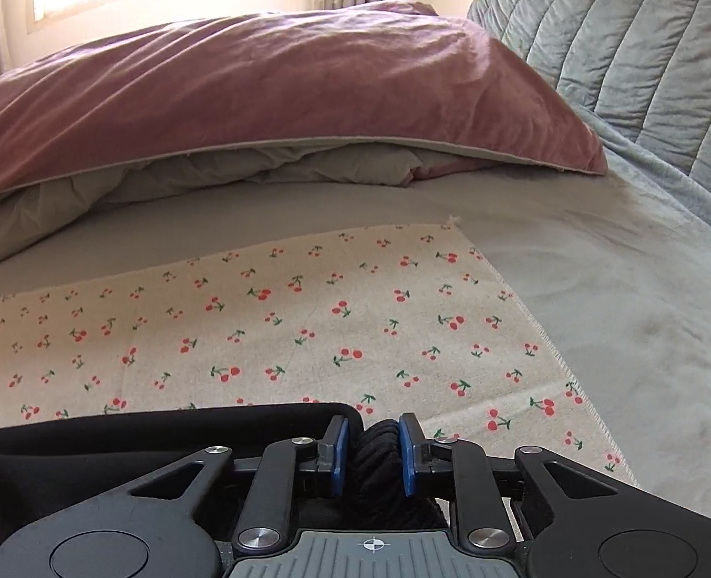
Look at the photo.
Q1. Distance between pixel (x=656, y=413) and the grey sheet near (x=663, y=308) please
A1. 6 in

Q2. Distance between pixel (x=611, y=300) and pixel (x=429, y=42) please
A2. 15 in

Q3. Distance between pixel (x=197, y=126) and pixel (x=74, y=371) please
A3. 10 in

Q4. Distance between pixel (x=266, y=573) and pixel (x=544, y=491) please
A4. 2 in

